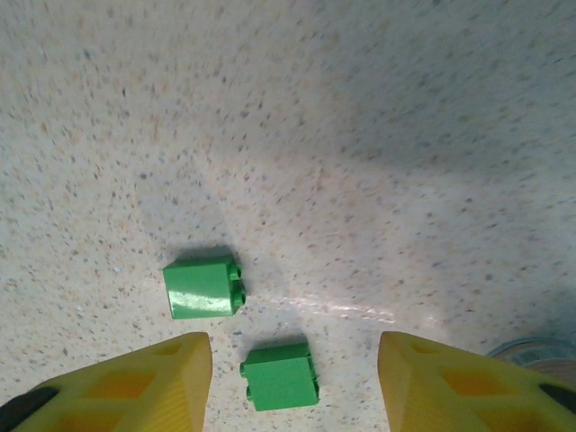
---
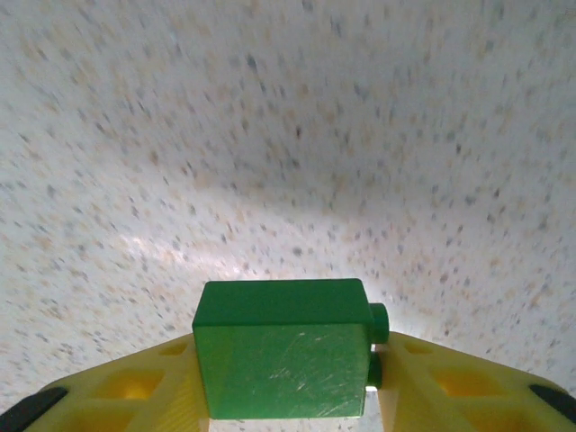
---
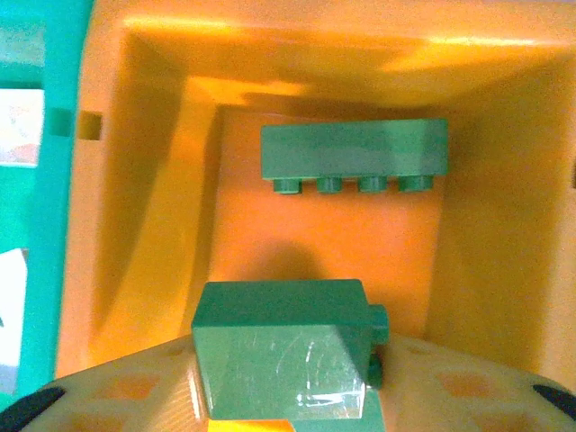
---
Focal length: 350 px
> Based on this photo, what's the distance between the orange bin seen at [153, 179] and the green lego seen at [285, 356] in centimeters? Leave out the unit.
6.4
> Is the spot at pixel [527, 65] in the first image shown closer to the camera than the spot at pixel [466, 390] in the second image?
no
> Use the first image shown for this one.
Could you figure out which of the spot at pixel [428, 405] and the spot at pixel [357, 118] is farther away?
spot at pixel [357, 118]
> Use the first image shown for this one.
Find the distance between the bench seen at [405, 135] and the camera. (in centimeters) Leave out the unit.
18.4
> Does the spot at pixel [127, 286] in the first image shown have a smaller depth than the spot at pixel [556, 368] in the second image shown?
no
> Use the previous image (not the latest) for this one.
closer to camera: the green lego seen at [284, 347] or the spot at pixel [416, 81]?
green lego seen at [284, 347]
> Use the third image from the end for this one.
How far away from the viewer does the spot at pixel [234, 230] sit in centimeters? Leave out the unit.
20.6
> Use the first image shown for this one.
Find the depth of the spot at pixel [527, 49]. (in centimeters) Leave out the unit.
16.9
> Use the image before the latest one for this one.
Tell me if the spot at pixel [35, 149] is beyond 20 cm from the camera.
no
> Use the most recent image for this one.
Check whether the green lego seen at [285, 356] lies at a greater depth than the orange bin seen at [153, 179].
no
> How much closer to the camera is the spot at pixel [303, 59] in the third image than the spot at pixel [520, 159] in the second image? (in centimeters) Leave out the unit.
3.9
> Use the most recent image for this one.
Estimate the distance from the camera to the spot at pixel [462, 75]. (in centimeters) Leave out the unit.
9.1
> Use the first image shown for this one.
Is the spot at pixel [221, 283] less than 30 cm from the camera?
yes
